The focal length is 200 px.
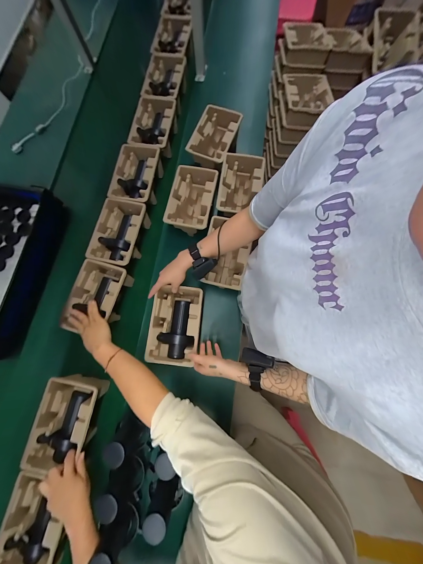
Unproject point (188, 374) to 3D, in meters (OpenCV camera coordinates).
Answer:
(-0.083, 0.330, 0.699)

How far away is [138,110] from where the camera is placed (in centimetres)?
72.8

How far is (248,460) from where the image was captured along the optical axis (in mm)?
401

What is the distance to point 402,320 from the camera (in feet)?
0.511

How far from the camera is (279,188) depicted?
315mm

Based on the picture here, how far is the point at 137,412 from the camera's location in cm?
44.3

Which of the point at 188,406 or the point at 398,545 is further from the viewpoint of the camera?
the point at 398,545

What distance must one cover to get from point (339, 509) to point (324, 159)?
0.898 m

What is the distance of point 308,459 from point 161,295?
737 millimetres

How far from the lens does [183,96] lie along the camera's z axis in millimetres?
858

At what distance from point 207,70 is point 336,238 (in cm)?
108.3

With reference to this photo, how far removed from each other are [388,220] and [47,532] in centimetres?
93.5

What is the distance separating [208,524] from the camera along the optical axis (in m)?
0.341

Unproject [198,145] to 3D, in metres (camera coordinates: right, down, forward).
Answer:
(-0.046, -0.498, 0.718)

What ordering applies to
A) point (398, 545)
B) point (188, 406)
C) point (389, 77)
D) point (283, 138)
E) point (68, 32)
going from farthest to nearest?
point (398, 545)
point (68, 32)
point (283, 138)
point (188, 406)
point (389, 77)

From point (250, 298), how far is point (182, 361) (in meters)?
0.298

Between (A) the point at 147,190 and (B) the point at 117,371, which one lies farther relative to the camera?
(A) the point at 147,190

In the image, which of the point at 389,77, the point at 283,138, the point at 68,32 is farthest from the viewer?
the point at 68,32

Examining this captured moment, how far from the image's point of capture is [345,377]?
21.9 centimetres

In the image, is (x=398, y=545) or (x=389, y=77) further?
(x=398, y=545)

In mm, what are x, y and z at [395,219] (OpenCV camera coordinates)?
(148, -50, 159)

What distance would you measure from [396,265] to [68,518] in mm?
828

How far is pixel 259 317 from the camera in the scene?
13.98 inches
